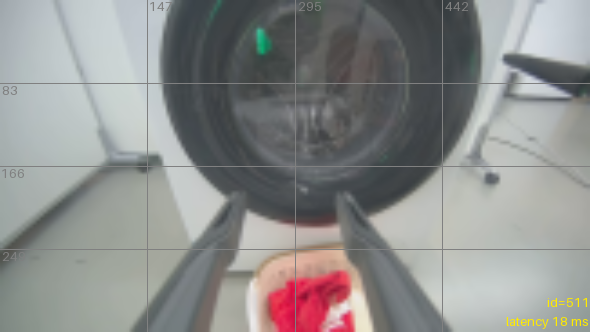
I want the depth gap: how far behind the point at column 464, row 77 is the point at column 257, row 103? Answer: 9.9 cm.
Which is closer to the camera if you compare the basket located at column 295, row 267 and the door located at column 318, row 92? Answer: The door.
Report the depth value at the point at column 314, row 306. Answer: 39.8 cm.
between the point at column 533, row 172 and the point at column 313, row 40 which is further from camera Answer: The point at column 533, row 172.
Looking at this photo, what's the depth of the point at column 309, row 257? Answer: 51.9 cm.
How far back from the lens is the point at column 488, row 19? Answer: 32.8 cm.
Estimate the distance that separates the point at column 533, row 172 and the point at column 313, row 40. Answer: 139.6 cm.
